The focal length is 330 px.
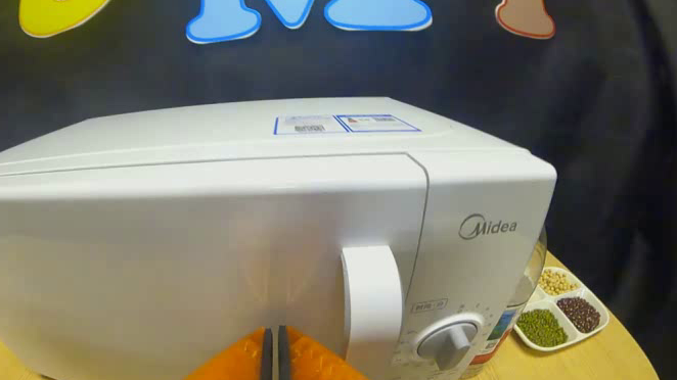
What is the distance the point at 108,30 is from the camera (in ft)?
1.302

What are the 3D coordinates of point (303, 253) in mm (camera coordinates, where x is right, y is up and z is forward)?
(-13, -28, 124)

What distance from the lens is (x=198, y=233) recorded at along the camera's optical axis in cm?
11.4

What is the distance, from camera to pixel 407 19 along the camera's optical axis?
1.383 ft

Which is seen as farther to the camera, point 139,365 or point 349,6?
point 349,6

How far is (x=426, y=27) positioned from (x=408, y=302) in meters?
0.446

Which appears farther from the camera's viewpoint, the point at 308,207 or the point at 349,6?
the point at 349,6

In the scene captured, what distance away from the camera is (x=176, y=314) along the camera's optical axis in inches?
5.22

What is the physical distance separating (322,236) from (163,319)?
0.307 ft

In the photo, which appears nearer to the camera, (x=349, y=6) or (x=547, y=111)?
(x=349, y=6)

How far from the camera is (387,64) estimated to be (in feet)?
1.476

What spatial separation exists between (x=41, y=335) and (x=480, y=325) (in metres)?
0.282

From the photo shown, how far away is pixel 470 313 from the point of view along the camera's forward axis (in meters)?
0.156

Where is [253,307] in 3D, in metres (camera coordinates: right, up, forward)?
(-0.036, -0.059, 0.134)

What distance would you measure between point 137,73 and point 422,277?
0.528 meters

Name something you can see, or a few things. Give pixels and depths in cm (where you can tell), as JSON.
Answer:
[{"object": "white microwave", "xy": [229, 248], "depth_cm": 11.9}, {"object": "glass jar", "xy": [497, 334]}]

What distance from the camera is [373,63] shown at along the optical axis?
449mm

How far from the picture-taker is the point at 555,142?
0.503m
